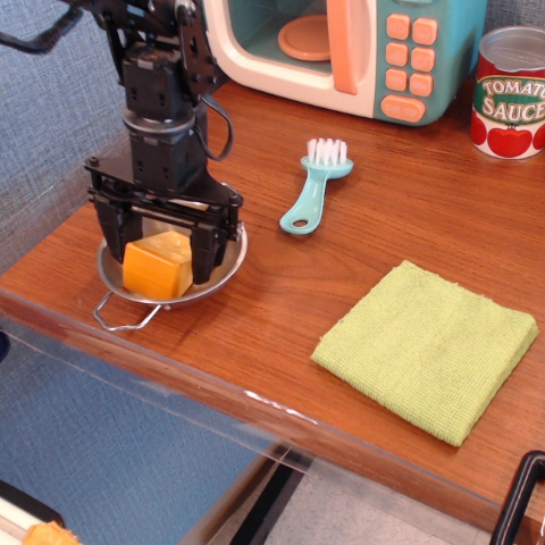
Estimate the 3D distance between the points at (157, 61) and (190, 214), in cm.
9.8
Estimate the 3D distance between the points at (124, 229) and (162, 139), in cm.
8.7
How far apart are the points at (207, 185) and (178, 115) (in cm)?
5.1
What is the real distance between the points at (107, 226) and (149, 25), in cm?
14.9
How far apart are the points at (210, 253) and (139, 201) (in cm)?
5.6
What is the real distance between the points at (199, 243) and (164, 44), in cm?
11.7
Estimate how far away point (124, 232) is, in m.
0.451
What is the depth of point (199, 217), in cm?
42.8
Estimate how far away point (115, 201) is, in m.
0.429
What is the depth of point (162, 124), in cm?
38.5
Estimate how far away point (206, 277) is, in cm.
44.5
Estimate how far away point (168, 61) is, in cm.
37.0
